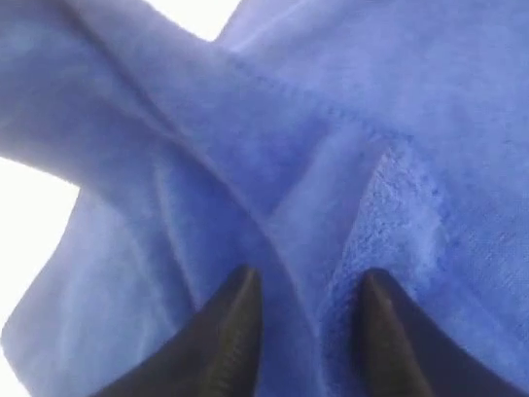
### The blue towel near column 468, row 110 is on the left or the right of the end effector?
right

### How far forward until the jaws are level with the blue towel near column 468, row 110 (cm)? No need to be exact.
4 cm

